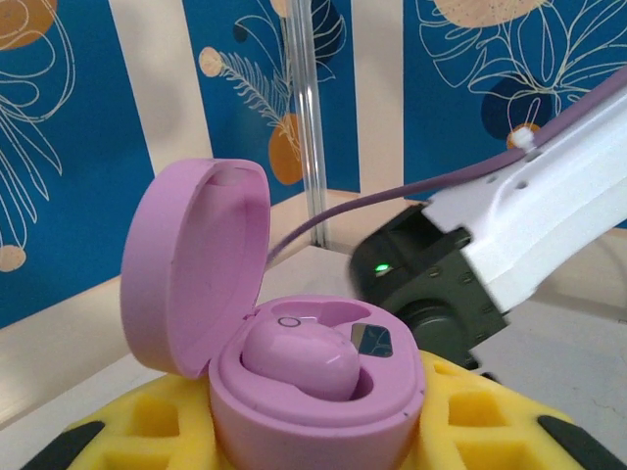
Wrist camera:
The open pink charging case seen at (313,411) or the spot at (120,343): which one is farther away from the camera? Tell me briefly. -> The spot at (120,343), I'd say.
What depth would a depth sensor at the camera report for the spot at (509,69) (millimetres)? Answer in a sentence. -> The spot at (509,69) sits about 631 millimetres away.
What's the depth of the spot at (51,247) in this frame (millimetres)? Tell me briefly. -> Somewhere near 543 millimetres.
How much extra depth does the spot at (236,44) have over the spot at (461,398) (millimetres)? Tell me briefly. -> By about 656 millimetres.
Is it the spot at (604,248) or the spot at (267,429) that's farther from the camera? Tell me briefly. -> The spot at (604,248).
